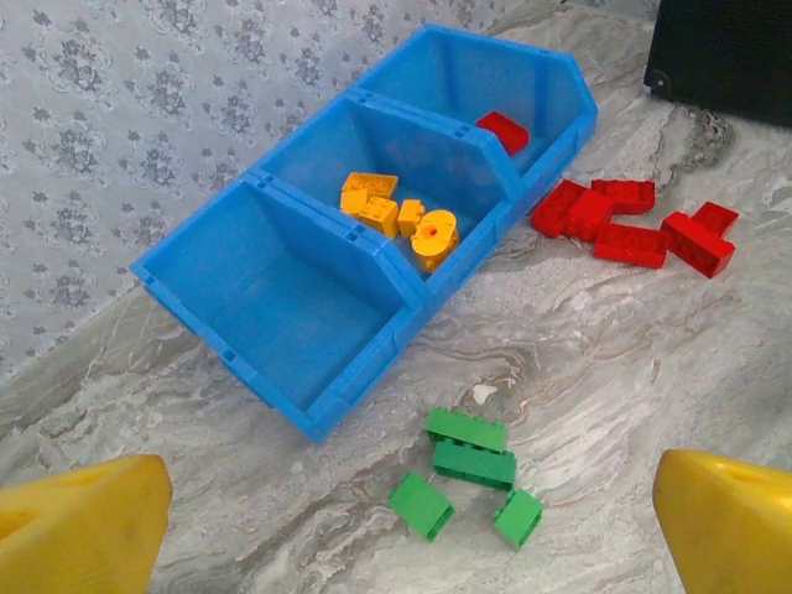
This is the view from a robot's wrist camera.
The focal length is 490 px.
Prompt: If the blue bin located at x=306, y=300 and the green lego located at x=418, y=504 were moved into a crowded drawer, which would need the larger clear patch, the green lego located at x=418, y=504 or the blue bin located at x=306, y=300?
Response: The blue bin.

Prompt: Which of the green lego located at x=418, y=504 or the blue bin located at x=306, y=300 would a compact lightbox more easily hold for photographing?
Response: The green lego.

